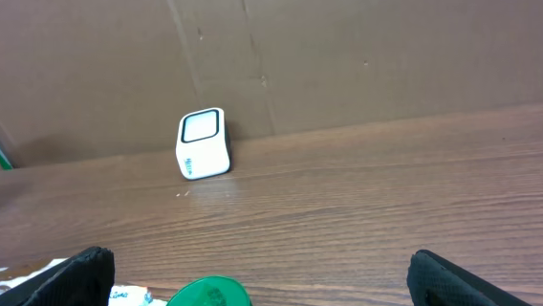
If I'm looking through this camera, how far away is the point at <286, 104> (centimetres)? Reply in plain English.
Seen from the camera, the point at <286, 104> lies at a depth of 61.3 cm.

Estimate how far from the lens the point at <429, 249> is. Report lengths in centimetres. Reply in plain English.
The distance between the lens and the point at <429, 249> is 30.7 cm.

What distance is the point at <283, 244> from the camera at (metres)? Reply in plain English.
Looking through the camera, the point at <283, 244> is about 0.358 m away.

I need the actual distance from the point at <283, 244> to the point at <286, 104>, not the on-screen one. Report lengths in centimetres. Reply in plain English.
Measured point to point, the point at <283, 244> and the point at <286, 104> are 32.5 cm apart.

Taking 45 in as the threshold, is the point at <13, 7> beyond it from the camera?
Nope.

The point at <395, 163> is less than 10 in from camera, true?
Nope.

